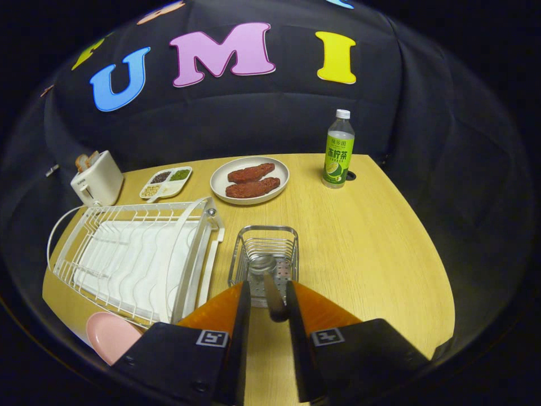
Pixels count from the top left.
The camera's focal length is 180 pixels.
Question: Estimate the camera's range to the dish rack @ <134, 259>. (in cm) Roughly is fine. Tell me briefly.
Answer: It's roughly 27 cm from the lens.

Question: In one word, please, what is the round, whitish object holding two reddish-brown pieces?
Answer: Plate

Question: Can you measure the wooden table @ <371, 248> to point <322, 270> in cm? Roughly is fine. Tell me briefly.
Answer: Roughly 10 cm in a straight line.

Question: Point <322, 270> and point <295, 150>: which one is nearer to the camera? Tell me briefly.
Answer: Point <322, 270> is nearer.

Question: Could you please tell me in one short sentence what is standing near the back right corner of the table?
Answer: It is a bottle with a green label and a white cap.

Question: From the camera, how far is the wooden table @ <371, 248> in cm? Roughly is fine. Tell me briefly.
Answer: 28 cm.

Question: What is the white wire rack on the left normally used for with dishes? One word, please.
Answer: Drying

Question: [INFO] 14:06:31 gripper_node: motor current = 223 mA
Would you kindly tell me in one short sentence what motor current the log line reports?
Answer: The log line reports a motor current of 223 mA.

